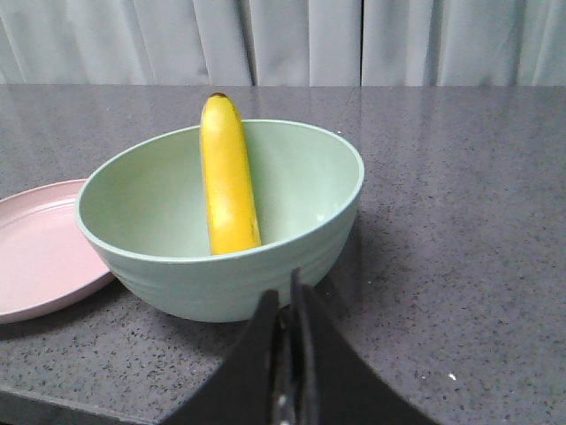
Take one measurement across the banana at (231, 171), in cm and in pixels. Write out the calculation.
Real span ≈ 3.6 cm
Edges: (203, 175), (248, 169)
Span in the image = √((248 - 203)² + (175 - 169)²) = 45 px
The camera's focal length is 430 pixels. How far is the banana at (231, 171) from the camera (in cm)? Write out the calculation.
Depth = focal length × real span / span in the image = 430 × 3.6 / 45 = 34.4 cm
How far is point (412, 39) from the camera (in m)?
0.70
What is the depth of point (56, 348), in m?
0.31
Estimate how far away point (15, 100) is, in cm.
84.7
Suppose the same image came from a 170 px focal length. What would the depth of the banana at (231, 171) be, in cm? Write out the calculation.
Depth = focal length × real span / span in the image = 170 × 3.6 / 45 = 13.6 cm
